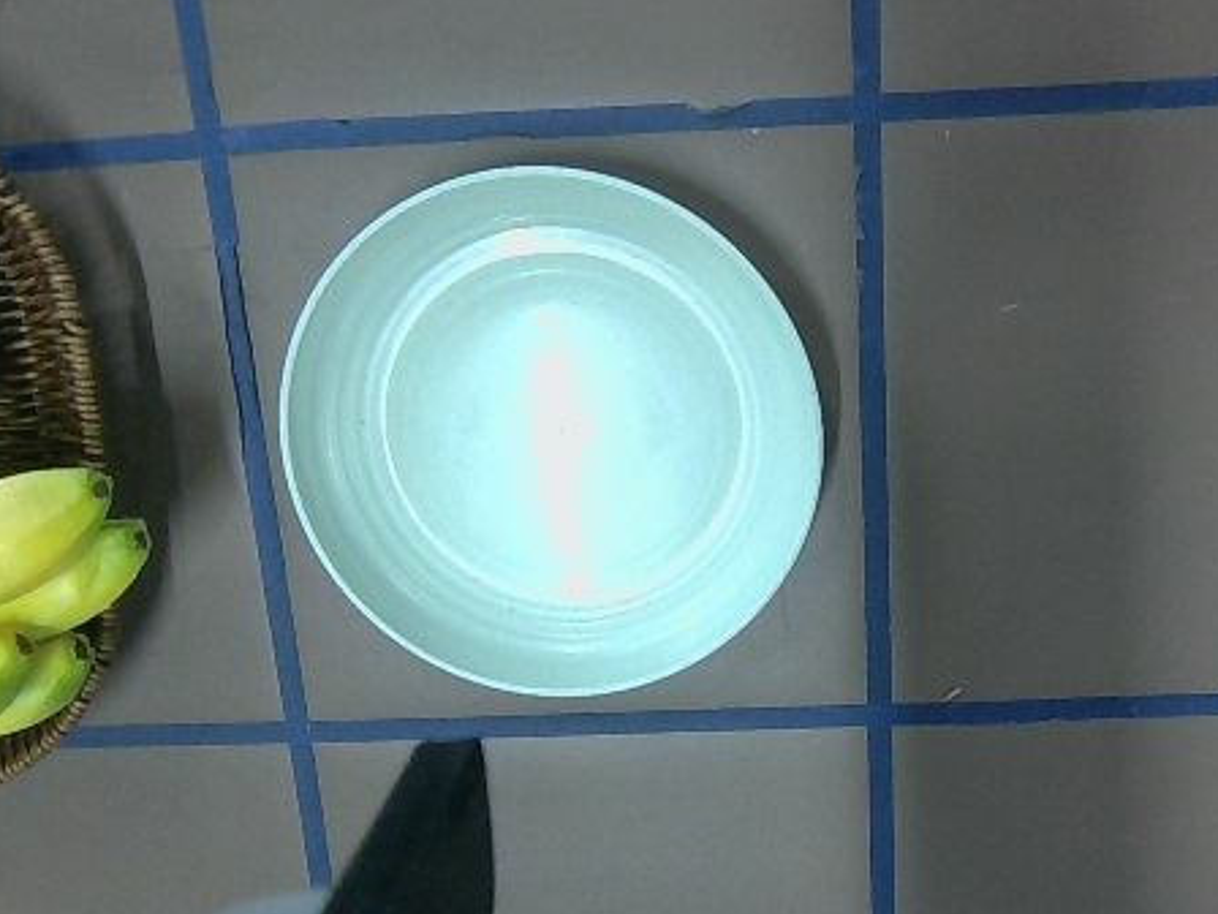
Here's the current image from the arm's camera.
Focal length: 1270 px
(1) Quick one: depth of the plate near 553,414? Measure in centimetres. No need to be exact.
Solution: 48 cm.
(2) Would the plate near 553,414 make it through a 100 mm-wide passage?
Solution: No.
